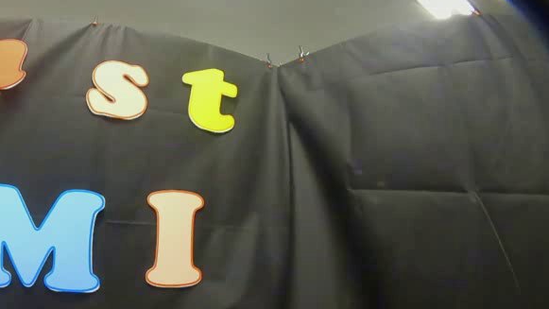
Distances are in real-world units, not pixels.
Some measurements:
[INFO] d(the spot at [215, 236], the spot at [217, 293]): 0.18 m.
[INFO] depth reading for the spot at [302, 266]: 0.72 m.
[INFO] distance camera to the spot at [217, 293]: 0.75 m.
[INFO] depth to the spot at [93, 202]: 0.62 m.
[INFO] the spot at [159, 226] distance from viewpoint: 0.71 m.
